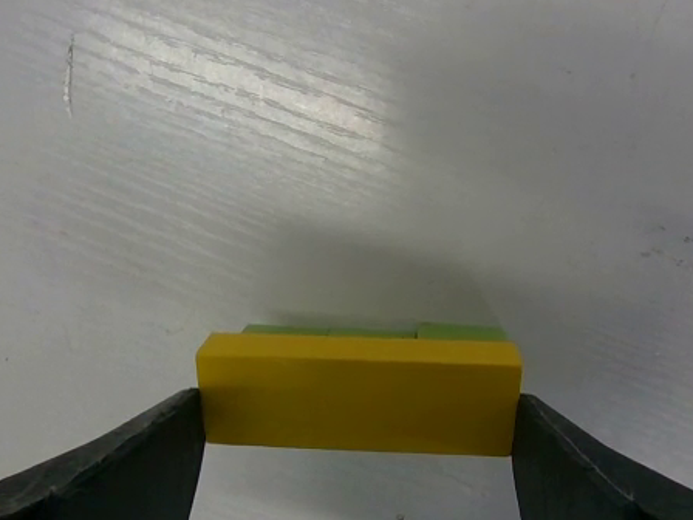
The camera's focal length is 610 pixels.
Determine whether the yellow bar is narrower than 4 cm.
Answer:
Yes.
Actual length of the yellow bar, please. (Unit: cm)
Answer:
Around 7.3 cm.
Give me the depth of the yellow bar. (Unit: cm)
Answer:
Around 14.1 cm.
